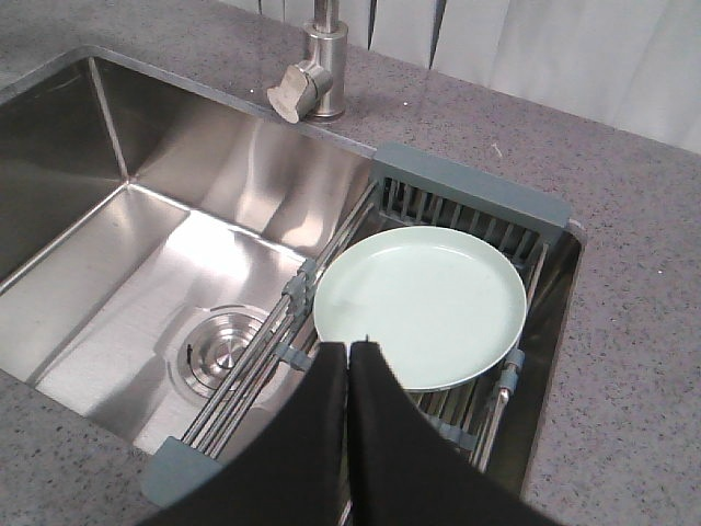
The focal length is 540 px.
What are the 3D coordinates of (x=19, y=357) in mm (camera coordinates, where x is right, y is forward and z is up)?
(-353, 584, -119)

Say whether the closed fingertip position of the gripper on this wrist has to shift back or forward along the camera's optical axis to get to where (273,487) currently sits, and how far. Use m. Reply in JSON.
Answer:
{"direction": "back", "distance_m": 0.055}

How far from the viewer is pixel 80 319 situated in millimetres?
623

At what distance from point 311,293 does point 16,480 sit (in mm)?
243

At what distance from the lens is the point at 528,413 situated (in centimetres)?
38.9

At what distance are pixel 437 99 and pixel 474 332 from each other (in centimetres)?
28.6

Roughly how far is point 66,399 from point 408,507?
1.960 feet

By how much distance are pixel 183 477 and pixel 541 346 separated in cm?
27.8

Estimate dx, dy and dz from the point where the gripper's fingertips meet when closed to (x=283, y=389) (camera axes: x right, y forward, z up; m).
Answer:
(-0.072, 0.461, -0.123)

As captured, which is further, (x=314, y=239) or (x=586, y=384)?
(x=314, y=239)

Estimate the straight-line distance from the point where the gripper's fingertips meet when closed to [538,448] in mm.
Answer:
282

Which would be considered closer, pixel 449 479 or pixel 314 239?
pixel 449 479

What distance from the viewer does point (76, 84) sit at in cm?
63.6

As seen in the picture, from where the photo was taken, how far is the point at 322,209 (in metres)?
0.631

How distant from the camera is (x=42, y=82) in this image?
595mm

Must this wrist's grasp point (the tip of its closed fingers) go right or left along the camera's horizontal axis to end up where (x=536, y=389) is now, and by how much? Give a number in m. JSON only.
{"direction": "right", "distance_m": 0.136}

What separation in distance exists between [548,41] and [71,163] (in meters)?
0.568

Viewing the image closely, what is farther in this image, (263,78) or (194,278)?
(194,278)

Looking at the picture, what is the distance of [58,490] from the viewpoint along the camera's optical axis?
31.5 centimetres

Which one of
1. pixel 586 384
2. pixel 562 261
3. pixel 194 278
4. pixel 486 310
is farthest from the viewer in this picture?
pixel 194 278

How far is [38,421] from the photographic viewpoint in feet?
1.116

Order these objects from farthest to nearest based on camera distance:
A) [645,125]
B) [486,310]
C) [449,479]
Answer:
[645,125]
[486,310]
[449,479]

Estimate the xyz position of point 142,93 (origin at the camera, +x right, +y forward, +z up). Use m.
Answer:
(-0.243, 0.640, 0.178)

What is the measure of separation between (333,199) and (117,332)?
0.286m

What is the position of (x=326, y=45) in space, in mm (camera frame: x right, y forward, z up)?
(-22, 510, 188)

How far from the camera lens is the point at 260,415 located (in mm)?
566

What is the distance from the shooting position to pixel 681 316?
1.422 feet
